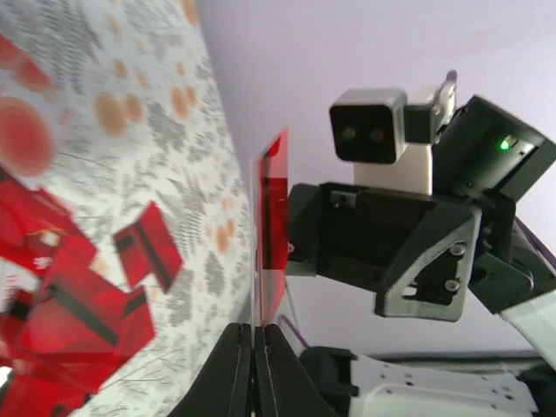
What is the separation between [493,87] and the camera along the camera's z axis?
1.965ft

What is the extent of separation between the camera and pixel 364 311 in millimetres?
803

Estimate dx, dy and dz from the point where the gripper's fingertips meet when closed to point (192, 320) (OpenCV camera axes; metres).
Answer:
(-0.093, 0.094, 0.331)

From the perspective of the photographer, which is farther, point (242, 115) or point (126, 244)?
point (242, 115)

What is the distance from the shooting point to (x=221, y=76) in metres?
0.642

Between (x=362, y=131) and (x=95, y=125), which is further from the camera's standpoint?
(x=95, y=125)

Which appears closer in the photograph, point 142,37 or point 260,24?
point 142,37

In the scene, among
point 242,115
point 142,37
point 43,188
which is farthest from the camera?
point 242,115

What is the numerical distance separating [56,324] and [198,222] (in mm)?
243

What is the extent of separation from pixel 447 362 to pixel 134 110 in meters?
0.754

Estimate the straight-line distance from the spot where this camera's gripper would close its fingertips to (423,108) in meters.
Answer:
0.176

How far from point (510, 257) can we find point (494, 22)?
43.1 centimetres

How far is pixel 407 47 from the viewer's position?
0.597 meters

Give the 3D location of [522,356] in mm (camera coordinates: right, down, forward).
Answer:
(471, 287, 766)

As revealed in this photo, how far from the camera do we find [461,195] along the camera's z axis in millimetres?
287

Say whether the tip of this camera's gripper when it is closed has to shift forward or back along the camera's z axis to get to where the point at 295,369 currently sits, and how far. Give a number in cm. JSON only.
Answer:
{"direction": "back", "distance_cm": 2.8}

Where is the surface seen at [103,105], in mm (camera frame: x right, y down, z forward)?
(-159, -94, 328)

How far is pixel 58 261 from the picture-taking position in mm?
254

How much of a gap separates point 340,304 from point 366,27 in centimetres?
52.9

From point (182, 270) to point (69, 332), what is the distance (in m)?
0.170

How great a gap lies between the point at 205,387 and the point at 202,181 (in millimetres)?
459

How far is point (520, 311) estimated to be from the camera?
33.1 cm

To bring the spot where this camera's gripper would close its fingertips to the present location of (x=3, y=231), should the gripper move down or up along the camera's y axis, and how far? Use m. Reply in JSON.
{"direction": "up", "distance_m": 0.020}

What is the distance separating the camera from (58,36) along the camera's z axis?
285 mm

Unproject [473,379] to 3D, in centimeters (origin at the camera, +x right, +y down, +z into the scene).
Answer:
(22.7, 20.0, 45.8)

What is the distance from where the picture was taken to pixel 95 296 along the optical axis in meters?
0.283

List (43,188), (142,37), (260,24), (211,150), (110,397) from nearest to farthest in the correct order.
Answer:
(43,188) < (110,397) < (142,37) < (211,150) < (260,24)
